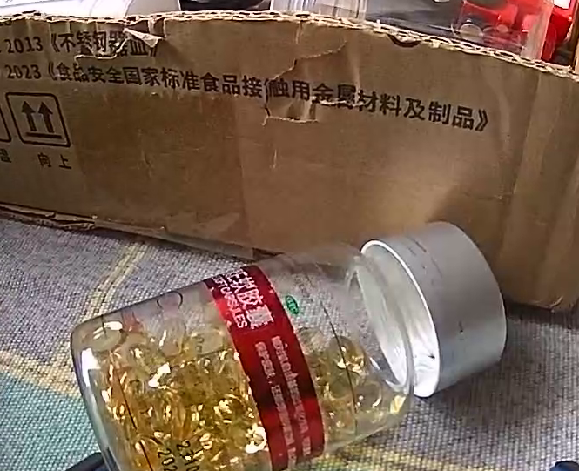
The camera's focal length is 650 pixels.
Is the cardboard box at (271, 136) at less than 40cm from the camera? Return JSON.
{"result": true}
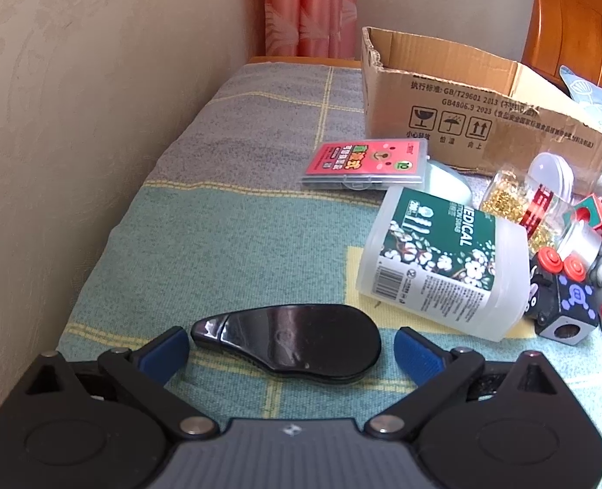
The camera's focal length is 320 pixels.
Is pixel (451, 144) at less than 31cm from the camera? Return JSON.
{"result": true}
